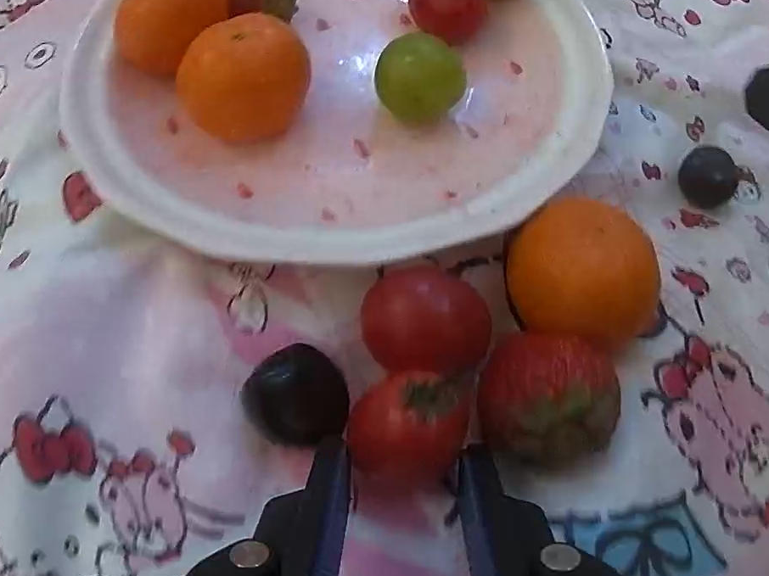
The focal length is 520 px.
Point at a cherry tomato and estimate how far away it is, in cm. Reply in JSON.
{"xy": [447, 8], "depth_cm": 17.2}
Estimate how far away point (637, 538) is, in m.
0.111
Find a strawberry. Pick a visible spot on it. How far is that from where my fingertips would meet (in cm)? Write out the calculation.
Where the fingertips would meet: at (400, 461), depth ≈ 13.1 cm
Strawberry: at (547, 390), depth ≈ 11.1 cm
Forward = object depth − fingertip depth = 11.1 − 13.1 = -2.0 cm
Right of the fingertips ≈ 3.2 cm
Down from the fingertips ≈ -2.0 cm
Total distance = √(forward² + right² + down²) = √((-2.0)² + 3.2² + (-2.0)²) = 4.3 cm
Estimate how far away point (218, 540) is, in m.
0.120
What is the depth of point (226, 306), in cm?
13.8
